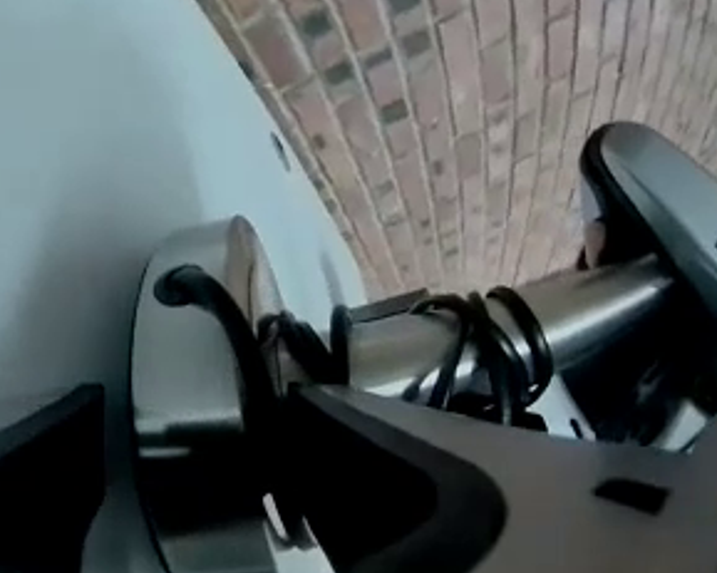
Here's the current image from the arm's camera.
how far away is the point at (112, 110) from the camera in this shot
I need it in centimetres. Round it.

14 cm from the camera.

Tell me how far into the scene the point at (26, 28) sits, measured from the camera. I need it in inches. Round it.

Its depth is about 3 in.

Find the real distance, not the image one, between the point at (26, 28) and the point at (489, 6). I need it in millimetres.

roughly 557 mm

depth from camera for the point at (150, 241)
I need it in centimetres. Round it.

About 15 cm from the camera.

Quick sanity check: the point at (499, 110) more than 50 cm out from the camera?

Yes.

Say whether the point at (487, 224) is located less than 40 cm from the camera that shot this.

No.

